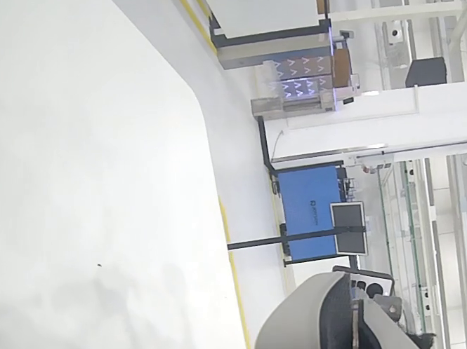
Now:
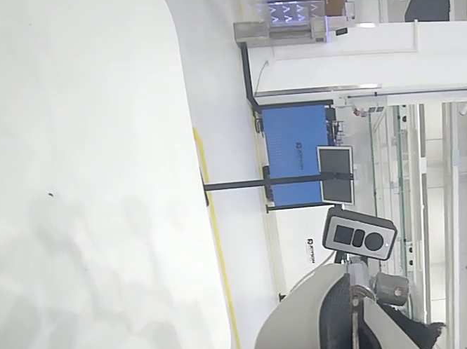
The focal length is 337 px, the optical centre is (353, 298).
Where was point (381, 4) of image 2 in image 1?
[383, 73]
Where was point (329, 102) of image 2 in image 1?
[340, 163]
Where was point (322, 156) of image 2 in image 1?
[335, 212]
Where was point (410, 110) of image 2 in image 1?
[416, 164]
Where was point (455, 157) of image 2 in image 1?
[463, 204]
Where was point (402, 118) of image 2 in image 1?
[409, 171]
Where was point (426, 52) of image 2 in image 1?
[427, 112]
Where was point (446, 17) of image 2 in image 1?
[443, 79]
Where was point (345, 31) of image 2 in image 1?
[351, 100]
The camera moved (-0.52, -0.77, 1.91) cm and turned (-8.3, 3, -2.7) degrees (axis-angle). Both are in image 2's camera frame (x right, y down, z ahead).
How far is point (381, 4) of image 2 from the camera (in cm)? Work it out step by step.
Same point in image 1: (383, 73)
Lens distortion: too large to triangulate
Depth ≈ 399.5 cm
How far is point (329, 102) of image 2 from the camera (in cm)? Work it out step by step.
Same point in image 1: (340, 163)
Lens distortion: small
With the camera's turn undone = (340, 163) rotated by (8.3, -3, 2.7) degrees = (329, 101)
Shift in y = 101 − 102 = -1 px, too small to triangulate
Depth ≈ 387.9 cm
